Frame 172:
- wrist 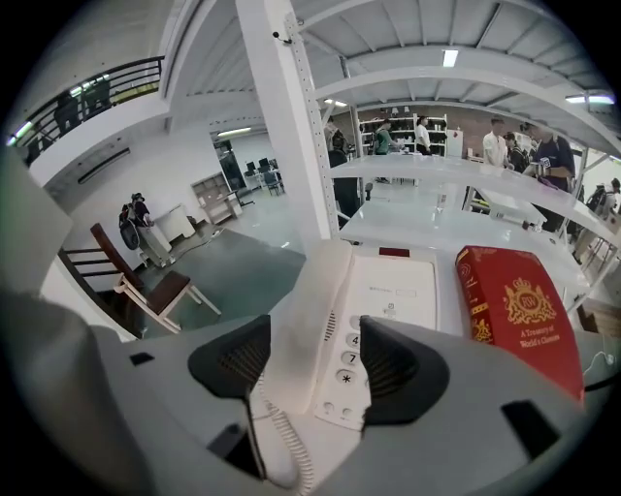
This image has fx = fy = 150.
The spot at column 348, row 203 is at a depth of 4.6 feet.
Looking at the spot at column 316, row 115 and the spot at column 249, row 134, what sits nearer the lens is the spot at column 316, row 115.
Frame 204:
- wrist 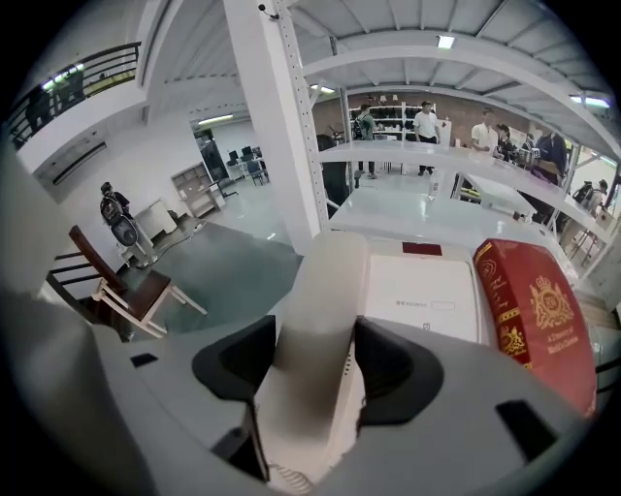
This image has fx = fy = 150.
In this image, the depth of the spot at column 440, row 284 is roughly 0.3 feet.
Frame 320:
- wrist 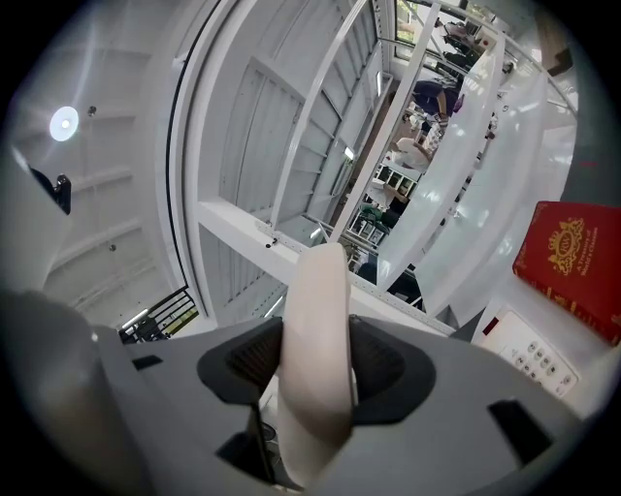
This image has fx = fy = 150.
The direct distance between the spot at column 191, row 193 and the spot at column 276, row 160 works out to 4.6 feet.
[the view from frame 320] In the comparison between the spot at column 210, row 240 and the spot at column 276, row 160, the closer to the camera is the spot at column 210, row 240.
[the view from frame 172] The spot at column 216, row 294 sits 4.0 feet from the camera.
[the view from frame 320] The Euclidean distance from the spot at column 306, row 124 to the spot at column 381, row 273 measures 3.4 feet.
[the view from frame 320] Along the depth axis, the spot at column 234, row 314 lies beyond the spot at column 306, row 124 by 8.4 feet.
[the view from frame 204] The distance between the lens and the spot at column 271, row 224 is 7.4 feet.
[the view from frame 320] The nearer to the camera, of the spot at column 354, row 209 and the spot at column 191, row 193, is the spot at column 354, row 209.
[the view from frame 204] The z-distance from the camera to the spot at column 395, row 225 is 2.5 feet.
